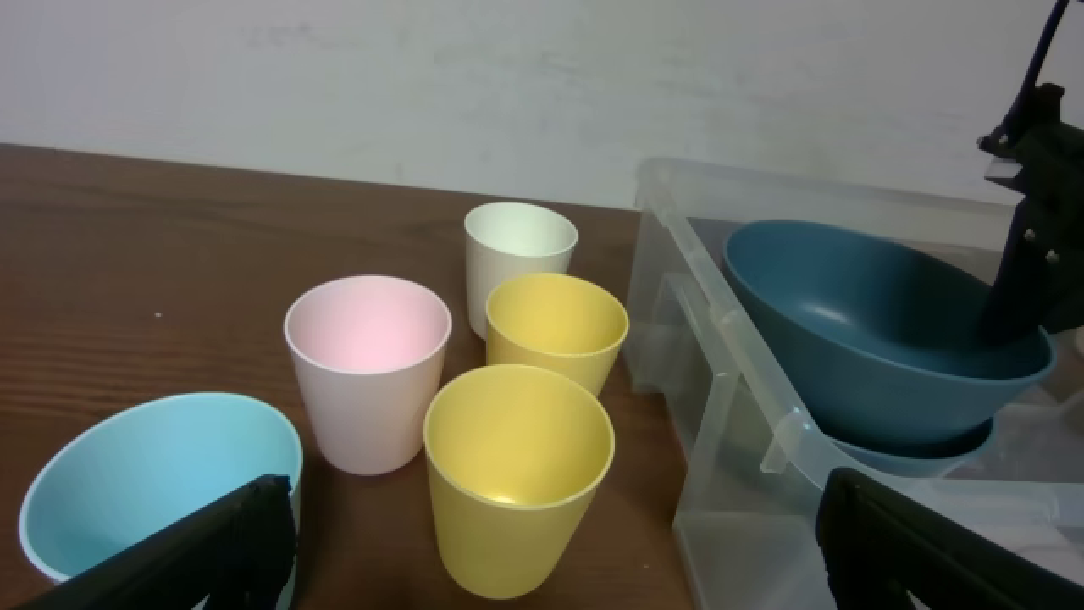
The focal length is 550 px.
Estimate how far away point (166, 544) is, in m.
0.068
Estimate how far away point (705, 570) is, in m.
0.255
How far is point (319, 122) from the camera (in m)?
0.543
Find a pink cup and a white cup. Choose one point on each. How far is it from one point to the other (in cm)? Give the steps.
Pink cup: at (366, 324), depth ≈ 29.4 cm
White cup: at (520, 236), depth ≈ 39.0 cm
Gap across the image ≈ 9.8 cm
Depth gap = 39.0 - 29.4 = 9.6 cm
Straight-line distance = sqrt(gap across the image^2 + depth gap^2) = sqrt(9.8^2 + 9.6^2) = 13.7 cm
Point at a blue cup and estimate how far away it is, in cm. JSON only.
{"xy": [182, 448], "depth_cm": 20.8}
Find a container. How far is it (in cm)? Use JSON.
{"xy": [735, 463], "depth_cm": 22.3}
